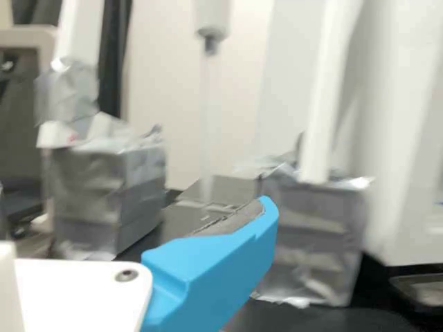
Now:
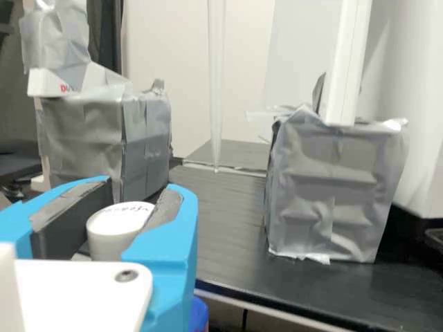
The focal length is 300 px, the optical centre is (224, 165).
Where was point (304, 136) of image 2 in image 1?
[283, 190]
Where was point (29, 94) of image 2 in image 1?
[39, 145]
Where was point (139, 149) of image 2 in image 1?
[136, 193]
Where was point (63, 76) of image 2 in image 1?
[71, 128]
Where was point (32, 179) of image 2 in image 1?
[33, 219]
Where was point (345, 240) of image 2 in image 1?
[321, 285]
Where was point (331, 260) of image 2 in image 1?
[310, 304]
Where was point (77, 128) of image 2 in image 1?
[81, 174]
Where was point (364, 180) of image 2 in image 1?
[336, 230]
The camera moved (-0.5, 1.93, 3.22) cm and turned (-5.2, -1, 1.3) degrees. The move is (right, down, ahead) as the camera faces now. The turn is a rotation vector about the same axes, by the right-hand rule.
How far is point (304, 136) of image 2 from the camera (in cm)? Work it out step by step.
In image 1: (283, 190)
Lens distortion: small
Without the rotation = (283, 190) rotated by (5.2, 1, -1.3) degrees = (289, 161)
Shift in y = 161 − 136 = 25 px
Pixels from centre = 161 − 165 = -4 px
Depth = (focal length × move down − pixels from centre × move ahead) ÷ shift = (300 × 1.93 − (-4) × 3.22) ÷ 25 = (579 − (-12.88)) ÷ 25 = 591.88 ÷ 25 = 23.7 cm
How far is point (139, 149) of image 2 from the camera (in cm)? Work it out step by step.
In image 1: (136, 193)
Lens distortion: small
Without the rotation = (136, 193) rotated by (5.2, 1, -1.3) degrees = (142, 168)
Shift in y = 168 − 149 = 19 px
Pixels from centre = 168 − 165 = 3 px
Depth = (focal length × move down − pixels from centre × move ahead) ÷ shift = (300 × 1.93 − 3 × 3.22) ÷ 19 = (579 − 9.66) ÷ 19 = 569.34 ÷ 19 = 30.0 cm
